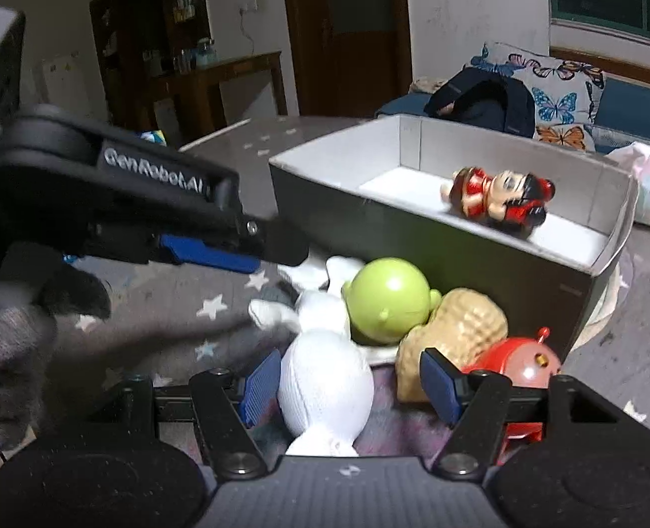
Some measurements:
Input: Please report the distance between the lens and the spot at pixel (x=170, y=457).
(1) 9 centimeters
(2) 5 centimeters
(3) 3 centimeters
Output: (2) 5 centimeters
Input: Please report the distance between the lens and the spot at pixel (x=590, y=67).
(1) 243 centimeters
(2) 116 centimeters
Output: (2) 116 centimeters
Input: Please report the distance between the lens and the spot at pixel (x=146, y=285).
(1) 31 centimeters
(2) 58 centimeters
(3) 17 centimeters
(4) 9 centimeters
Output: (1) 31 centimeters
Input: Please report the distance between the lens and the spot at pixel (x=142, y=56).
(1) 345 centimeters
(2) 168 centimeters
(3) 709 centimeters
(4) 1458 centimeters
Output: (1) 345 centimeters
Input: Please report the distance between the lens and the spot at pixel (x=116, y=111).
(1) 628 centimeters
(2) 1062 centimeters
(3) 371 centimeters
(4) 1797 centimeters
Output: (3) 371 centimeters
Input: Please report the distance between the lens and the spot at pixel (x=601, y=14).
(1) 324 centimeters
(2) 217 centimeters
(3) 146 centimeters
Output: (3) 146 centimeters
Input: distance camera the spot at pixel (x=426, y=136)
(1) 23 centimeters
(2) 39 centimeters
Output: (2) 39 centimeters
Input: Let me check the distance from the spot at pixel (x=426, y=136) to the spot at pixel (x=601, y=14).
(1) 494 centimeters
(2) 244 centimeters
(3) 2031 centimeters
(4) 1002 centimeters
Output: (2) 244 centimeters
